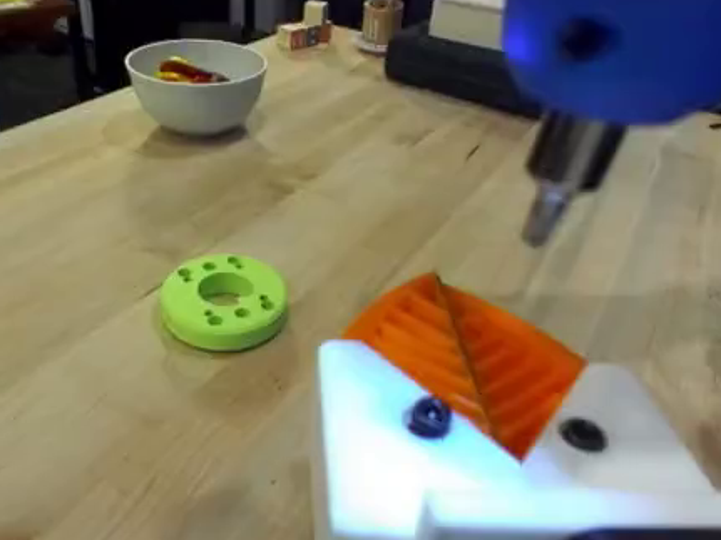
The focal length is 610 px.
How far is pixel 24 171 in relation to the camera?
0.56m

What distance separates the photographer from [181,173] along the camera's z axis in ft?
1.92

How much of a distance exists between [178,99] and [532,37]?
56.5 cm

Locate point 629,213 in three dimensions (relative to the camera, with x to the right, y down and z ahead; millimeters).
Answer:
(257, -55, 622)

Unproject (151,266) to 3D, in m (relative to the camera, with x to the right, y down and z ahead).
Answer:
(-0.163, -0.003, 0.459)

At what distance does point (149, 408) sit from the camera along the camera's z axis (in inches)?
13.80

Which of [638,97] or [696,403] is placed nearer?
[638,97]

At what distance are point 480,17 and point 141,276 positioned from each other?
58.8 centimetres

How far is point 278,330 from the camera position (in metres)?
0.42

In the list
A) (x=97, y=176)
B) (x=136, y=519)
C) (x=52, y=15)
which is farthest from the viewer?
(x=52, y=15)

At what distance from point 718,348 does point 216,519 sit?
374mm

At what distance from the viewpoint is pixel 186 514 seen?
30.1cm

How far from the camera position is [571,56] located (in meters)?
0.08

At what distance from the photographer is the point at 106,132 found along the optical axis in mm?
641

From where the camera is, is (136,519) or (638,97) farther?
(136,519)

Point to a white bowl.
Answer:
(193, 81)

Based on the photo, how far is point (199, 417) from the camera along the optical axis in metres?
0.35

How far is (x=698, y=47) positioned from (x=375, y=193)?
1.729 feet
